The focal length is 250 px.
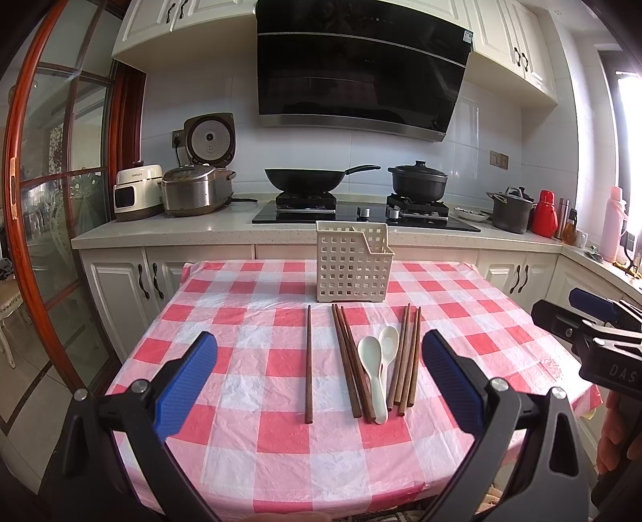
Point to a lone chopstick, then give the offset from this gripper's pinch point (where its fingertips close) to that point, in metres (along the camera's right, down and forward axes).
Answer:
[308,366], offset (-0.016, 0.108, 0.197)

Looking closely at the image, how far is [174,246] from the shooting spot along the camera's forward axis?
0.659m

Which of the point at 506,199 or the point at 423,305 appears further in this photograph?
the point at 506,199

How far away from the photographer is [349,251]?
453 millimetres

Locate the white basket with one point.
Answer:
[353,265]

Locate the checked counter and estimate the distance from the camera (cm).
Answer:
(249, 454), 19.6 cm

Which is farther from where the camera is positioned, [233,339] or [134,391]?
[233,339]

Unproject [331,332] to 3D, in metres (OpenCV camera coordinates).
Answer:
(0.020, 0.114, 0.404)

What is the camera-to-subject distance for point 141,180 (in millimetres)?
777

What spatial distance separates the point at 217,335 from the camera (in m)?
0.380

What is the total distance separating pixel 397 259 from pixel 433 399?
1.647ft

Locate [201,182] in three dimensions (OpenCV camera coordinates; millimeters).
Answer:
(-431, -297, 793)

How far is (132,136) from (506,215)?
6.261 feet

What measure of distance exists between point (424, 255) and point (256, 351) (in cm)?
58.0

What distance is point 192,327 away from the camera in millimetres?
389

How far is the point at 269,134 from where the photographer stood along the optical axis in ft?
3.539

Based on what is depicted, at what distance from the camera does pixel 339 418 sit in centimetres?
24.8

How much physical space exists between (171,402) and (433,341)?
111 mm

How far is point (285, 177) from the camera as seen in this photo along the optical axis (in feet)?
2.660

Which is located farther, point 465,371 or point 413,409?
point 413,409
